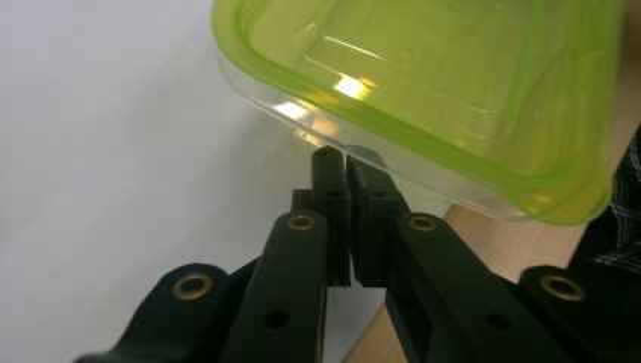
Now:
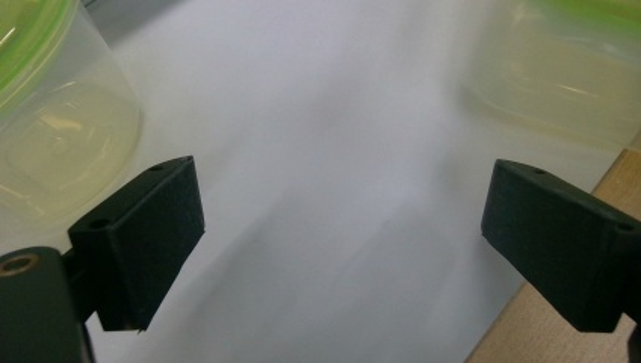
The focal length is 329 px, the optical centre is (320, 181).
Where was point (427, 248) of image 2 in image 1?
hidden
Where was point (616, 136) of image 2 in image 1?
[448, 201]
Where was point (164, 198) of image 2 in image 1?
on the gripper
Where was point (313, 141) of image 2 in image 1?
[146, 204]
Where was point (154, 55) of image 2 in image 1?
out of view
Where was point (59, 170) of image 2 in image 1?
out of view
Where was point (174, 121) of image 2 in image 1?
out of view
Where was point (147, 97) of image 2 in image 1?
out of view
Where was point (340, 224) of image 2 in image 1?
hidden
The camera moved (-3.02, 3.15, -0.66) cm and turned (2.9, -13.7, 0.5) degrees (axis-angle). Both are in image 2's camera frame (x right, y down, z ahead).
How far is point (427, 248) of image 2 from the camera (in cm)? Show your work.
In image 1: hidden, so can't triangulate
Estimated depth ≈ 11.4 cm
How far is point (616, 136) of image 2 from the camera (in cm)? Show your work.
In image 1: (448, 201)
Lens distortion: small
Without the rotation = (448, 201) rotated by (-2.9, 13.7, -0.5) degrees = (551, 220)
Parallax in y = 220 - 136 = 84 px
Pixels from centre = 220 - 181 = 39 px
Depth = (focal length * move down - pixels from centre * move ahead) / parallax = (329 * 3.15 - 39 * (-0.66)) / 84 = (1036.35 - (-25.74)) / 84 = 1062.09 / 84 = 12.6 cm
